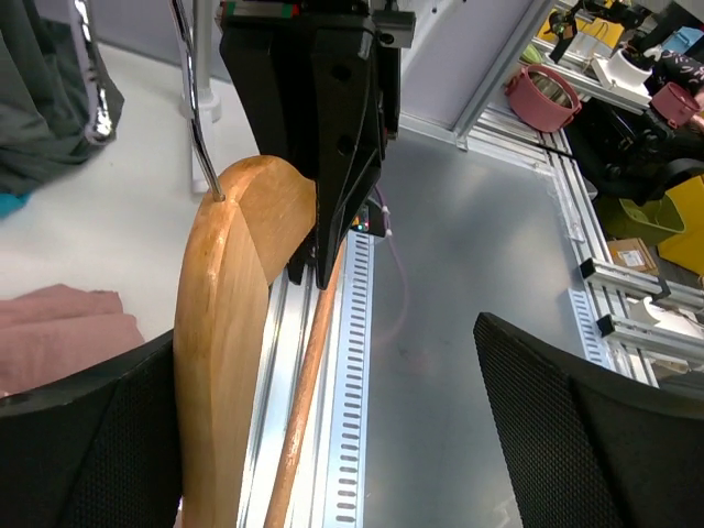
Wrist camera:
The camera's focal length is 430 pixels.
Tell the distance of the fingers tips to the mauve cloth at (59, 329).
34.0 centimeters.
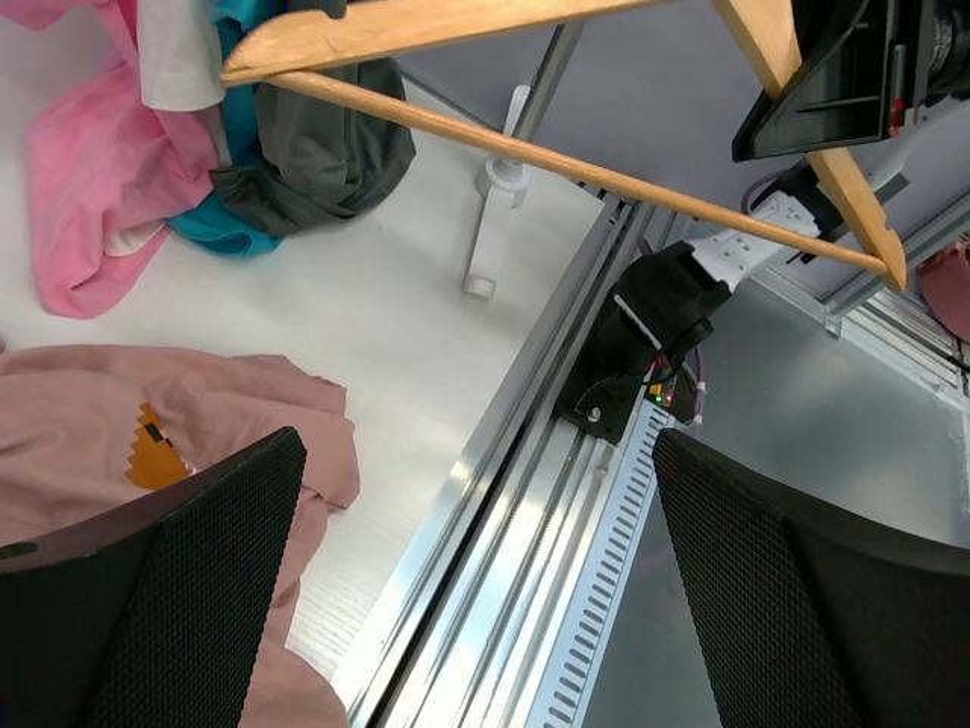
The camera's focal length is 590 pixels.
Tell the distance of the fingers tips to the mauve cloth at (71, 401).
34.0 centimeters.
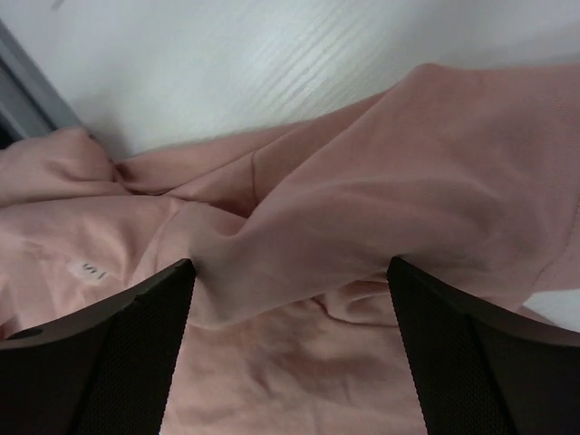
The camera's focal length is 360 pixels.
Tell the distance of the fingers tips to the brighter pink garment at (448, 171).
7.4 centimeters.
